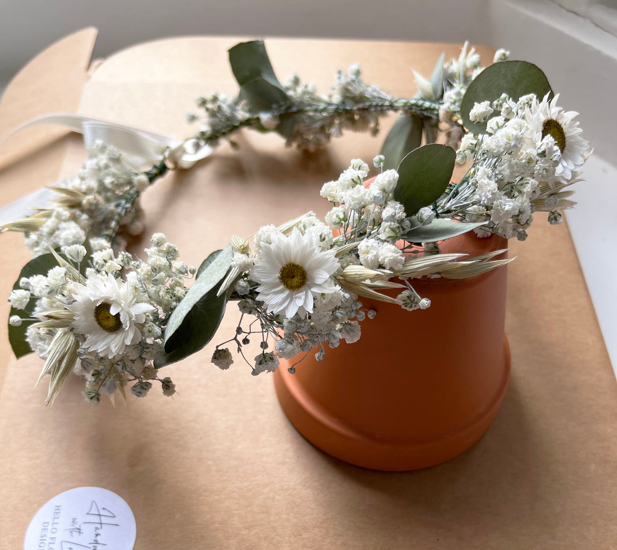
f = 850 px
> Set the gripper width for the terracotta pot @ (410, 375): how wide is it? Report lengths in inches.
Approximately 3.6 inches
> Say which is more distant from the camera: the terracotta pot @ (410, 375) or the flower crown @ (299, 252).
The terracotta pot
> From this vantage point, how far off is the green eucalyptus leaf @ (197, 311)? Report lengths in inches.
Approximately 11.4 inches
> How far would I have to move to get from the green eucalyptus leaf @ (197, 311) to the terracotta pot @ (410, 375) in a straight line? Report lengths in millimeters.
Approximately 84 millimeters
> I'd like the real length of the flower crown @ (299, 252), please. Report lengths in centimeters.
Approximately 21.2 centimeters
